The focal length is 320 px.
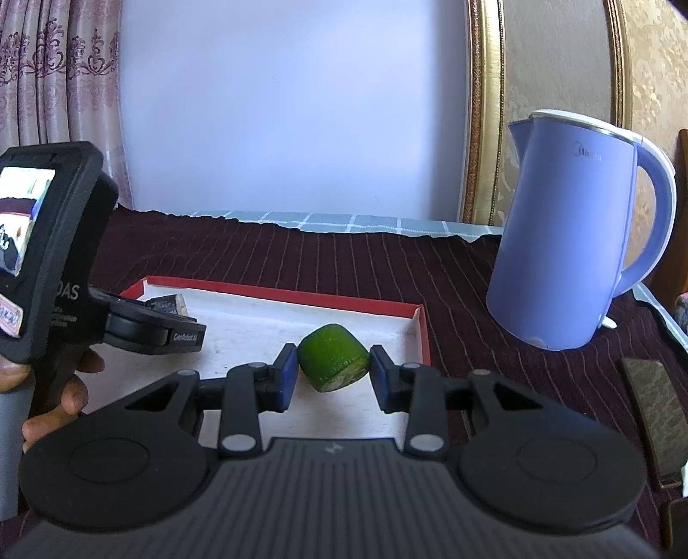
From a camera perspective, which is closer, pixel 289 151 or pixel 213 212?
pixel 213 212

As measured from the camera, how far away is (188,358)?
10.54 inches

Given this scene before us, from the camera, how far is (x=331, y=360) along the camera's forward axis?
0.131 meters

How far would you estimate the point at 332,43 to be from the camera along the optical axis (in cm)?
66.6

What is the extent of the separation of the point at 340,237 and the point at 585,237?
0.367 m

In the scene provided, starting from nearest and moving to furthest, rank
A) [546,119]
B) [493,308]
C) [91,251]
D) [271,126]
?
[91,251] < [546,119] < [493,308] < [271,126]

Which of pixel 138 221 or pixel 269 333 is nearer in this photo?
pixel 269 333

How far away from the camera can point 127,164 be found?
3.379ft

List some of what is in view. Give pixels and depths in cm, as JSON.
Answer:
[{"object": "green fruit chunk", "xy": [333, 363], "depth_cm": 12.9}, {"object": "lilac electric kettle", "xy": [572, 241], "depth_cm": 23.2}]

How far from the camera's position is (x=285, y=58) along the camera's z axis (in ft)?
2.348

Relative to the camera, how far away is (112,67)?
0.828 metres

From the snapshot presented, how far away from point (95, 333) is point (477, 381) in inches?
6.64

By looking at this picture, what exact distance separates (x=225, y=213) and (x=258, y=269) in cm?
30.6

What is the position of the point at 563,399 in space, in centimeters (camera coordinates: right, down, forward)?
(19.6, 10.8, 20.7)

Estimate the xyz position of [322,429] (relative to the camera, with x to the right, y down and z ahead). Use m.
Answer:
(-0.009, 0.109, 0.207)

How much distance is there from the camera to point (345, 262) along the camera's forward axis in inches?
17.37

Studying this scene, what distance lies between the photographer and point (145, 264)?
17.38 inches

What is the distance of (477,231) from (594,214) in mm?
353
